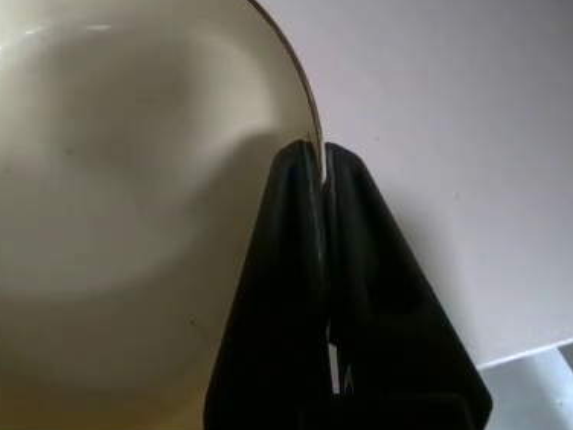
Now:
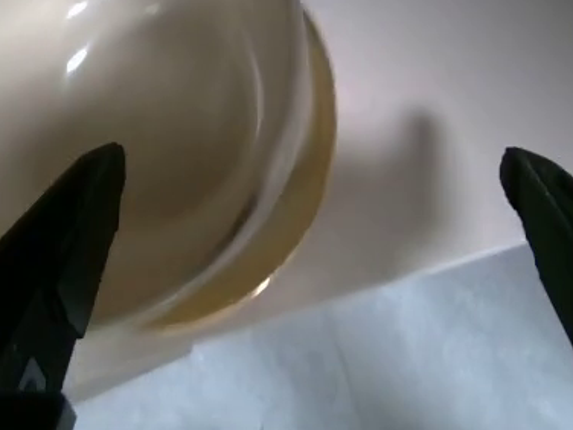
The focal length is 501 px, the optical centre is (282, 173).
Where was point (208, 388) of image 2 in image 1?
out of view
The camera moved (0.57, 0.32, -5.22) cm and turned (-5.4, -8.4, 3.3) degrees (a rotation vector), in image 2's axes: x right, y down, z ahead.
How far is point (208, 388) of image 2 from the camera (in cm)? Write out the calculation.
Same point in image 1: out of view, so can't triangulate
Depth by eye: about 19.0 cm
